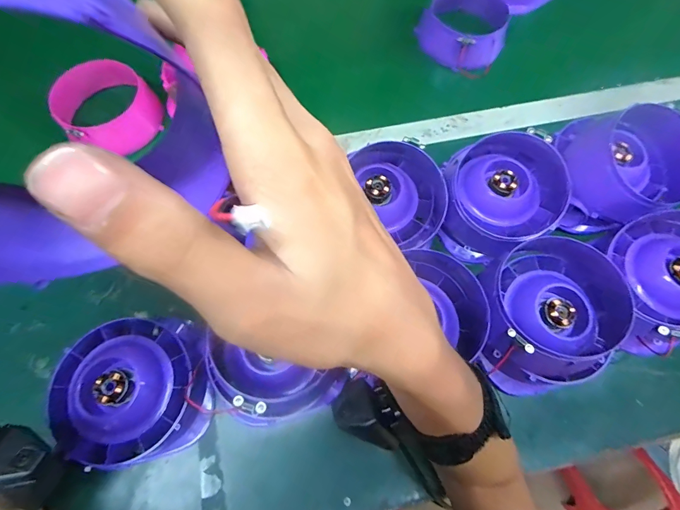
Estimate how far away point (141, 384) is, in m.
0.317
